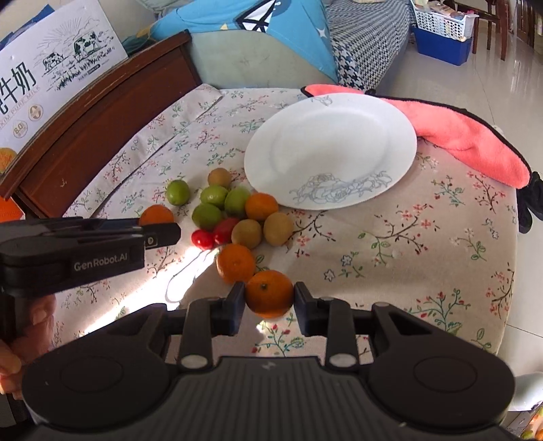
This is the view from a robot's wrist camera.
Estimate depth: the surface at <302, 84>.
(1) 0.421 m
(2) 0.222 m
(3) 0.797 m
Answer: 1
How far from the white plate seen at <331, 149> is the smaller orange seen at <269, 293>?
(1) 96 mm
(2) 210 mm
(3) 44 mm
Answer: 2
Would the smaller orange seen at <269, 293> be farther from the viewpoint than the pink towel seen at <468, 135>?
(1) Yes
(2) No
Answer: 2
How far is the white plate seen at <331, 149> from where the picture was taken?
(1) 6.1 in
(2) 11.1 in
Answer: 2
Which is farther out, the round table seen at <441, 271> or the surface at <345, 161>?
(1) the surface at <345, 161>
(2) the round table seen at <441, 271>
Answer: 1
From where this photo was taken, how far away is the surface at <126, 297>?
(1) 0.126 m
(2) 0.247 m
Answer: 2
